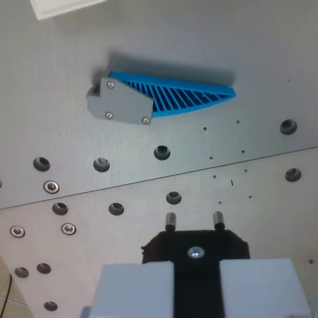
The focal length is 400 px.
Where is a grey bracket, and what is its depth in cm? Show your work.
Location: (118, 103)
Edge pixels: (86, 95), (152, 105)
Size in pixels = sqrt((152 - 86)^2 + (105 - 95)^2) = 67 px
Real size: about 6.2 cm
Depth = focal length * real size / size in pixels = 400 * 6.2 / 67 = 37.0 cm
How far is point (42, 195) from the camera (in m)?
0.47
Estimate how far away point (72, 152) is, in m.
0.45
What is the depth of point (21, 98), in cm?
41.8
